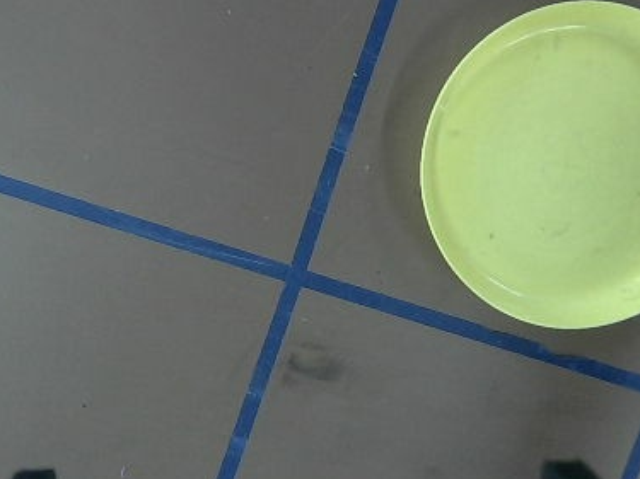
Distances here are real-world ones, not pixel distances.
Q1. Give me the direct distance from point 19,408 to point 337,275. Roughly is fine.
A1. around 0.20 m

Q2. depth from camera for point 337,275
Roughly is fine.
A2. around 0.46 m

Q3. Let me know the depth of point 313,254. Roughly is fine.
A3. around 0.45 m

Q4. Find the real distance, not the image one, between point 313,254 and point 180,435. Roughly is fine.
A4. around 0.13 m

